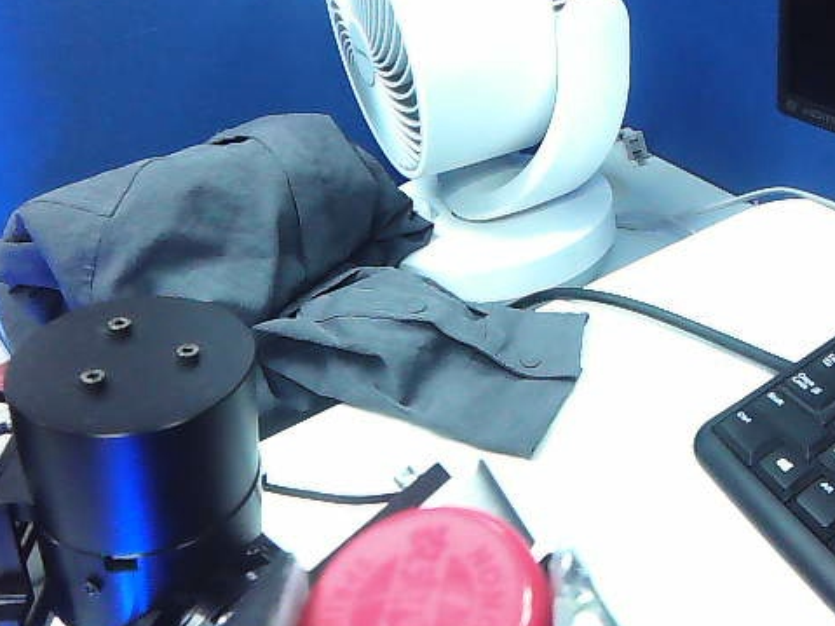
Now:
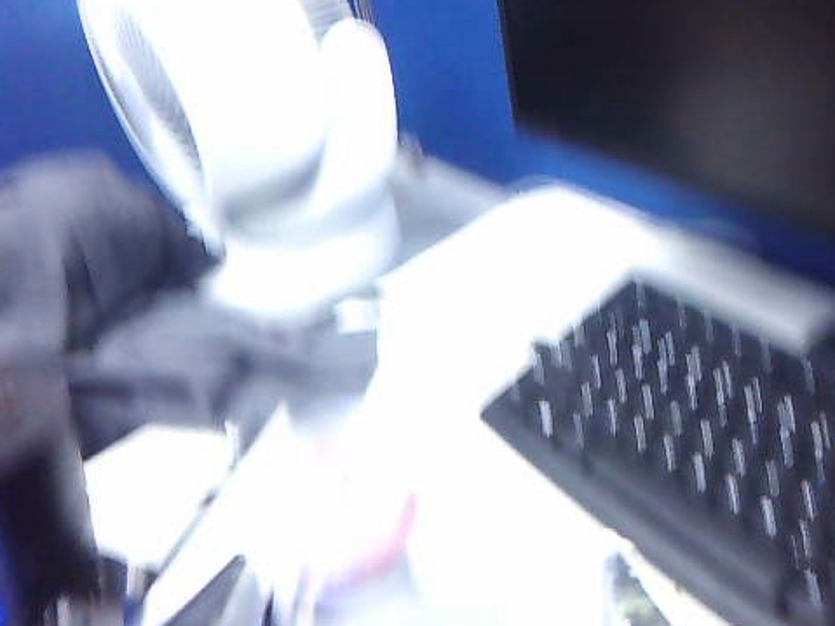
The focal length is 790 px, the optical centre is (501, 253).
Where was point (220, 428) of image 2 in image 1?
[409, 415]
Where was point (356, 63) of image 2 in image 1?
[596, 34]
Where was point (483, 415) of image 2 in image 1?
[697, 446]
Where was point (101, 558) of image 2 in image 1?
[258, 549]
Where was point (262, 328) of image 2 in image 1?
[461, 312]
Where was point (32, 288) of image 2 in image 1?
[244, 239]
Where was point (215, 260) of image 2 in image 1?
[422, 232]
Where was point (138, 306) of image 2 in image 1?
[342, 271]
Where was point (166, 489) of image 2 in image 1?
[344, 468]
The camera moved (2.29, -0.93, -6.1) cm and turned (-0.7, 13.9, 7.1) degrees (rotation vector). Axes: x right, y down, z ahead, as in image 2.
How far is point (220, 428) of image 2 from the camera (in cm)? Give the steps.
Match in image 1: (409, 415)
Lens distortion: small
Corrected for the turn = (409, 415) rotated by (0.7, -13.9, -7.1) degrees = (228, 437)
Shift in y = 437 − 428 = 9 px, too small to triangulate
Estimated depth ≈ 47.4 cm
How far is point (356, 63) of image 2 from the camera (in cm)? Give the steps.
Match in image 1: (596, 34)
Lens distortion: small
Corrected for the turn = (596, 34) rotated by (0.7, -13.9, -7.1) degrees = (375, 24)
Shift in y = 24 − 63 = -39 px
Pixels from centre = 24 − 253 = -229 px
Depth = (focal length × move down − pixels from centre × move ahead) / shift = (790 × (-0.93) − (-229) × (-6.1)) / (-39) = (-734.7 − 1396.9) / (-39) = -2131.6 / (-39) = 54.7 cm
